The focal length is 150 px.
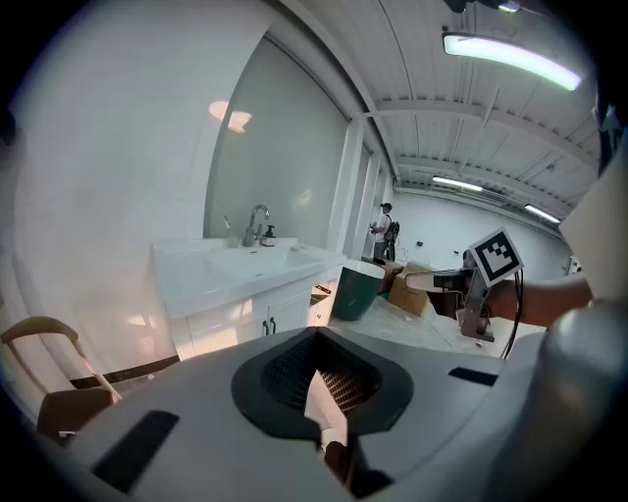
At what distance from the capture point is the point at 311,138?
1309 mm

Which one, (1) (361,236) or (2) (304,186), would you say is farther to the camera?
(1) (361,236)

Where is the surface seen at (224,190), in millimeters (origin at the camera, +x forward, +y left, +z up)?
(824, 576, 386)

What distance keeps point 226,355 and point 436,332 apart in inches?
90.84

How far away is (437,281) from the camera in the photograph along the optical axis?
189 millimetres

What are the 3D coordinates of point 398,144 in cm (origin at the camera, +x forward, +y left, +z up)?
(247.5, -178.3, 225.0)

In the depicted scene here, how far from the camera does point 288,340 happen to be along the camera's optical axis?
3.37 inches

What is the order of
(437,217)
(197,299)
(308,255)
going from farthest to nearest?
(437,217) → (308,255) → (197,299)

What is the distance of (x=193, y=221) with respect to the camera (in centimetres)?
61.0

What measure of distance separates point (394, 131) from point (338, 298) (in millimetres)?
3071

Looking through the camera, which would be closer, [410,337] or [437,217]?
[410,337]

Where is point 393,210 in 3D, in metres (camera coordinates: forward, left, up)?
(4.250, -2.508, 1.282)

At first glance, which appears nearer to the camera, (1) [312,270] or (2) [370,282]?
(1) [312,270]

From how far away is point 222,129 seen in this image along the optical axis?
0.68 meters

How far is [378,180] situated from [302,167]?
8.139 ft

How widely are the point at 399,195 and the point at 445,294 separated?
5003 mm

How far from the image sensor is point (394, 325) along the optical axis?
1.56m

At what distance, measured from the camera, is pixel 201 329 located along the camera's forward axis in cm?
32.9

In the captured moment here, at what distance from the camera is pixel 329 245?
6.726 ft

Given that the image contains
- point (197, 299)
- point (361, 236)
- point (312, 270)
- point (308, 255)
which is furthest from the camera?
point (361, 236)

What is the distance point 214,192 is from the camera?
2.550 ft

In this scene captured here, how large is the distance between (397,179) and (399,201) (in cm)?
67.7

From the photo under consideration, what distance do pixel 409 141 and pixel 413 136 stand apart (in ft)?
0.61
